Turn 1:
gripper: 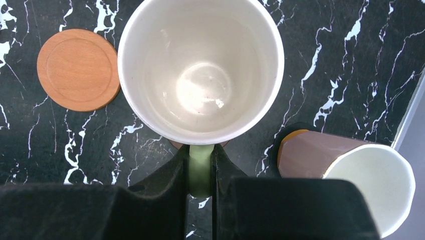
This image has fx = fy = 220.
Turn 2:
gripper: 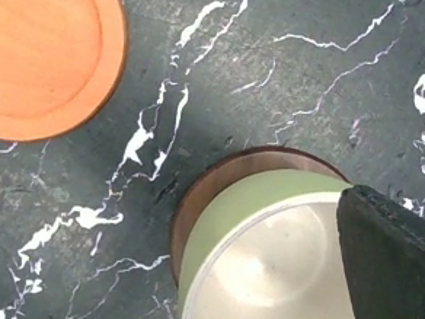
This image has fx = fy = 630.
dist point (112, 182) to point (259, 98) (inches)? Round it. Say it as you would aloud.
three inches
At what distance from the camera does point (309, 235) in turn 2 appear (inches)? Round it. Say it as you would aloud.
eleven inches
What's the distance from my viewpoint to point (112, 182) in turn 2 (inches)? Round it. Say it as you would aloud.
eleven inches
